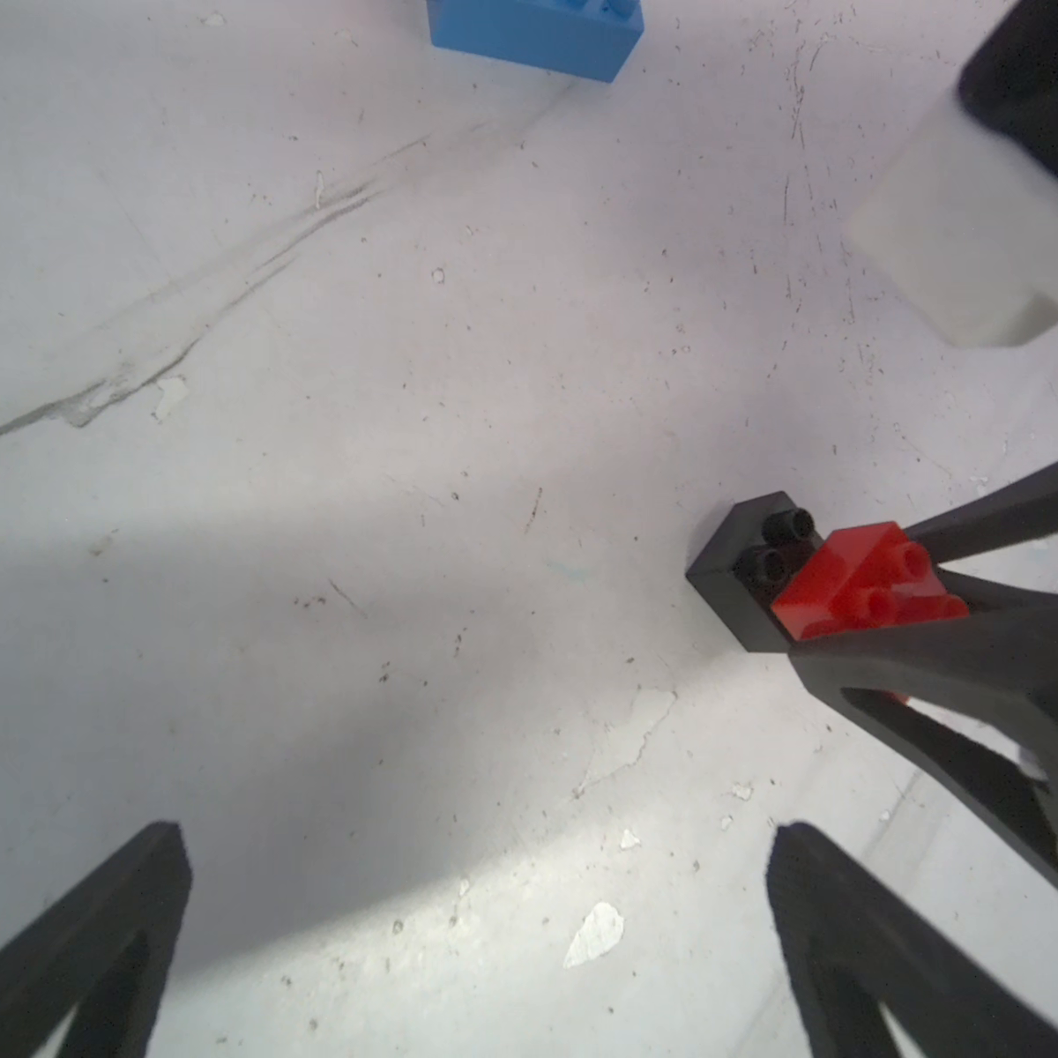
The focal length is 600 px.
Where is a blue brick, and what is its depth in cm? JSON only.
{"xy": [579, 38], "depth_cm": 18.3}
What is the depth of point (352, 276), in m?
0.16
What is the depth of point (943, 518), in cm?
14.6
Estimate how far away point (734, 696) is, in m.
0.18
